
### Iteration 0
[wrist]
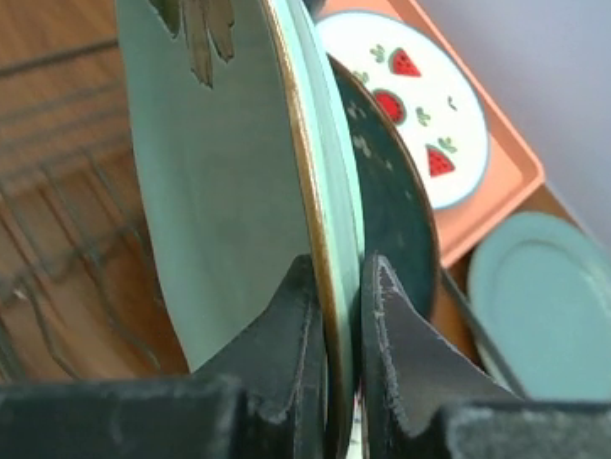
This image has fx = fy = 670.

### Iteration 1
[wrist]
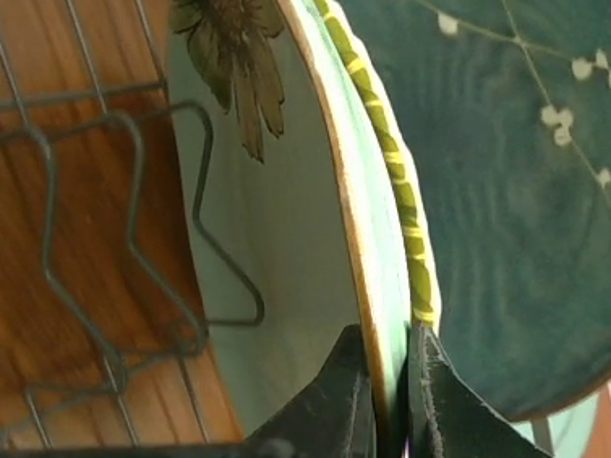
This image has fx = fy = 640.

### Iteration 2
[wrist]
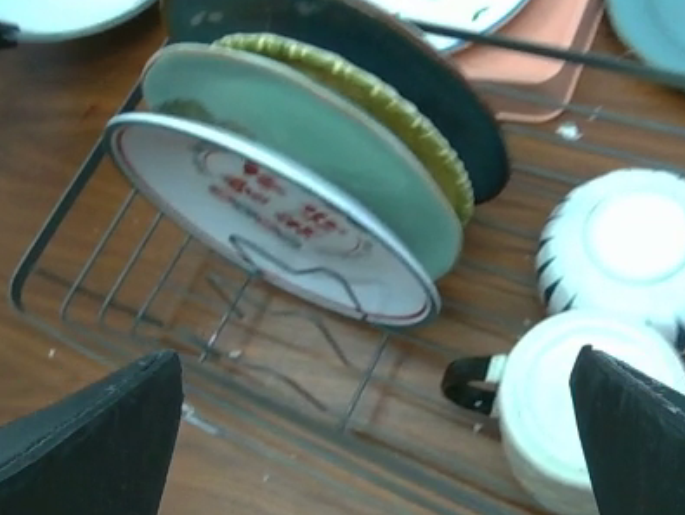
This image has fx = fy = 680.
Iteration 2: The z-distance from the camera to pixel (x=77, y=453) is 10.0 centimetres.
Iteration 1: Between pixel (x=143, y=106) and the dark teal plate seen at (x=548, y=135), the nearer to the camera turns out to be the dark teal plate seen at (x=548, y=135).
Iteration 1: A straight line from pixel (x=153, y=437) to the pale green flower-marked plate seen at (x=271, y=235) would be 13.5 centimetres long.
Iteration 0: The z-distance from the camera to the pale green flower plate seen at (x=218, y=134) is 19.8 centimetres.
